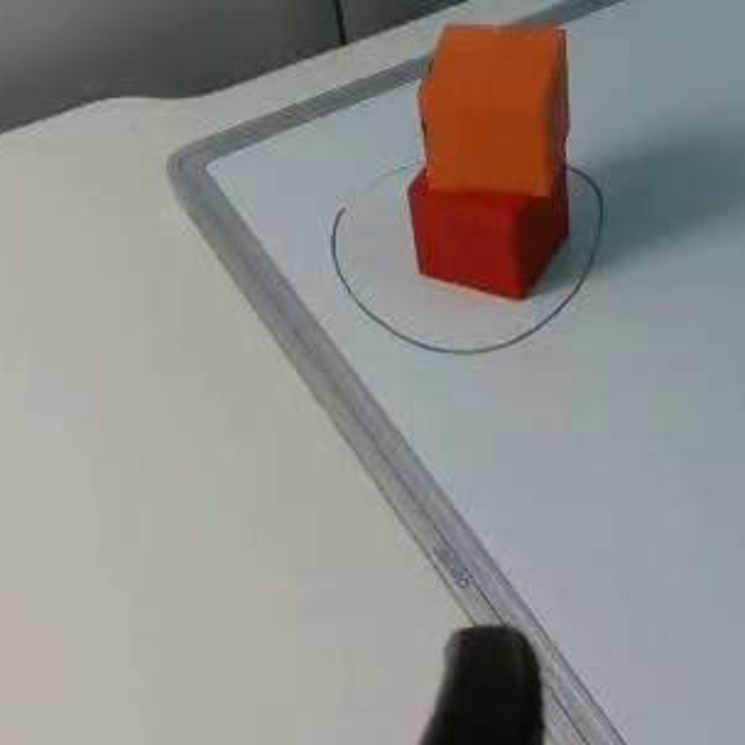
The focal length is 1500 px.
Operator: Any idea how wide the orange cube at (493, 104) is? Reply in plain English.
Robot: Close to 5.7 centimetres.
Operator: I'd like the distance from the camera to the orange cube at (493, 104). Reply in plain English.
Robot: It's about 57.2 centimetres away.
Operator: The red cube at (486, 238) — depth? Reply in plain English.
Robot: I'd say 61.2 centimetres.
